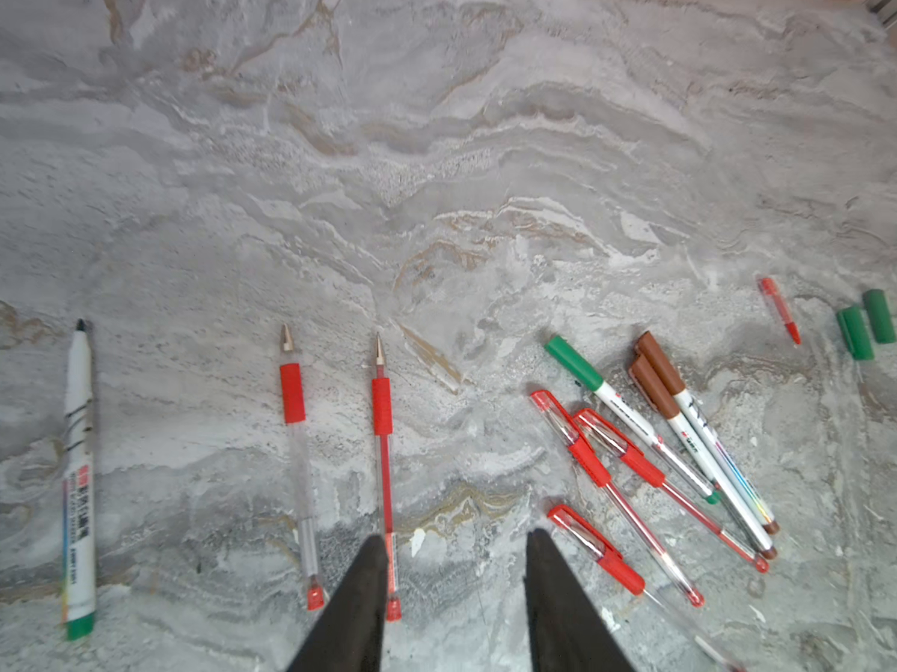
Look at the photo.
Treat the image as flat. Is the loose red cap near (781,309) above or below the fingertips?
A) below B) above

B) above

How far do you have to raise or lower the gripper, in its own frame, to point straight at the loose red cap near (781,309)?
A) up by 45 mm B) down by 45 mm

B) down by 45 mm

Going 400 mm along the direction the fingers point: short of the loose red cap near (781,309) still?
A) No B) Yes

A) No

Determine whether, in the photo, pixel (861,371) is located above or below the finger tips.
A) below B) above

B) above

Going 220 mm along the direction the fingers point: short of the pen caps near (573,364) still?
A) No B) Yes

A) No

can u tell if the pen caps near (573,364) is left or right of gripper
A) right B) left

A) right

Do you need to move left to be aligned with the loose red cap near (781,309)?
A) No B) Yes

A) No

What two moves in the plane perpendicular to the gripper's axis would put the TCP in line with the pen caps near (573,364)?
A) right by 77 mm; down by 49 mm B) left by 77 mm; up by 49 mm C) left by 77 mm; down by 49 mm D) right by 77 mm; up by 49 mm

A) right by 77 mm; down by 49 mm

